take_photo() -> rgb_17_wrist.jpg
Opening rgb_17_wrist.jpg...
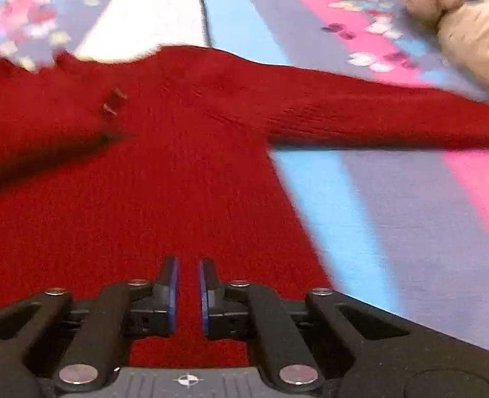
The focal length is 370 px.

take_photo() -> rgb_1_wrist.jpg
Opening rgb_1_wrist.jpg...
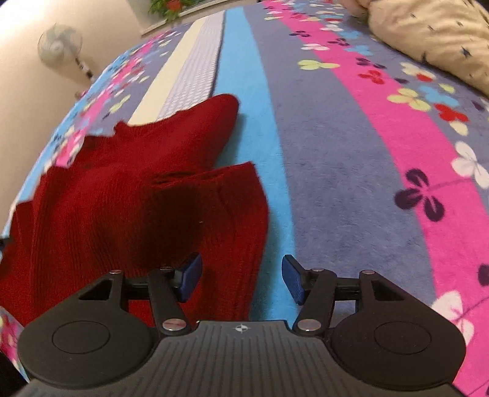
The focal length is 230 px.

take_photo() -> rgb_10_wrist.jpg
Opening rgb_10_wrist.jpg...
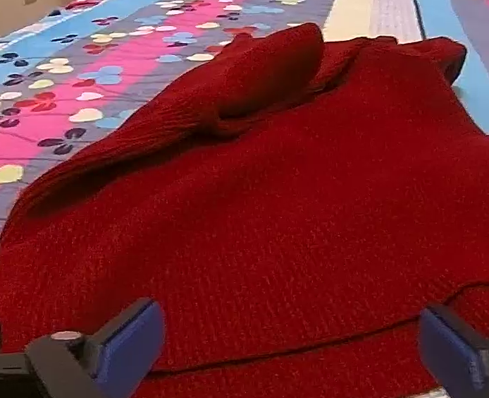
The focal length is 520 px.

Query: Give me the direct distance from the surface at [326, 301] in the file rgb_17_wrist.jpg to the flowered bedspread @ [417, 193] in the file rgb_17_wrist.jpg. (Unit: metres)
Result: 0.260 m
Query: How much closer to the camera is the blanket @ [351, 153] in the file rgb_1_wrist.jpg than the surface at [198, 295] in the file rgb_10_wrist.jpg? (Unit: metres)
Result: 0.102 m
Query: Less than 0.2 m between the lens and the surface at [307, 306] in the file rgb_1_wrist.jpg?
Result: yes
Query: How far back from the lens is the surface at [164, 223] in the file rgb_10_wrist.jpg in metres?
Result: 0.373 m
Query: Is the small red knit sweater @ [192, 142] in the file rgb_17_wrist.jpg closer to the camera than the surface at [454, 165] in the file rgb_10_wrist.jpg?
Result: yes
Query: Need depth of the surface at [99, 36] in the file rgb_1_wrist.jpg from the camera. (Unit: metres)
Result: 1.310 m
